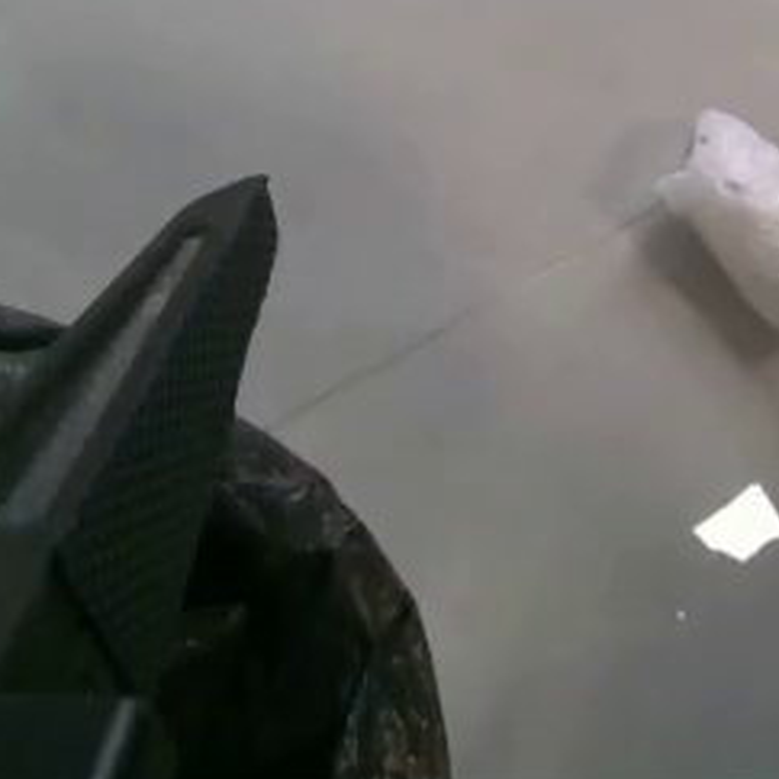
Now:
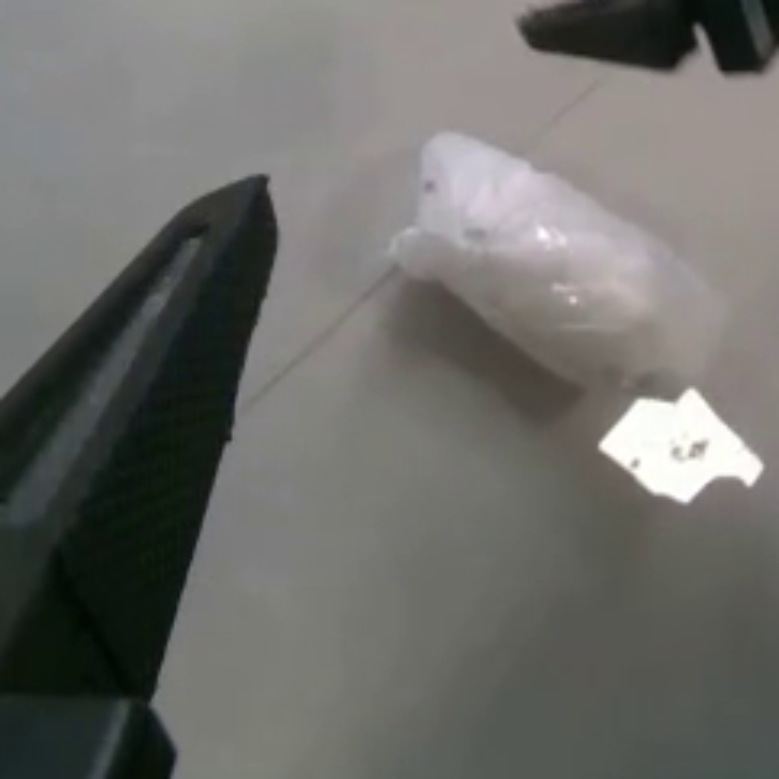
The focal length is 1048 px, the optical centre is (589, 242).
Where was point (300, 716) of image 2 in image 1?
[526, 532]
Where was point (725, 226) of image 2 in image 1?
out of view
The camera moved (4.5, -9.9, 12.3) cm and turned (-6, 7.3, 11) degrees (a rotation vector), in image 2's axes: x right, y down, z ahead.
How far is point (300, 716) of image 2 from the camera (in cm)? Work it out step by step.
In image 1: (526, 532)
Lens distortion: small
Without the rotation = (526, 532) rotated by (6, -7.3, -11) degrees = (440, 439)
Shift in y = 439 − 716 = -277 px
Pixels from centre = 439 − 242 = 197 px
Depth = (focal length × move down − pixels from centre × move ahead) ÷ shift = (1048 × (-9.9) − 197 × 12.3) ÷ (-277) = (-10375.2 − 2423.1) ÷ (-277) = -12798.3 ÷ (-277) = 46.2 cm
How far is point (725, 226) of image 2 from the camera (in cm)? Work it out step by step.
In image 1: out of view, so can't triangulate
Depth by eye ≈ 59.7 cm
